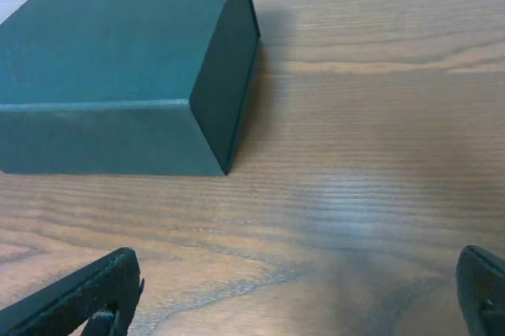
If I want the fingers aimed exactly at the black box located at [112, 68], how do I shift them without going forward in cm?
Left by 12 centimeters, then up by 3 centimeters
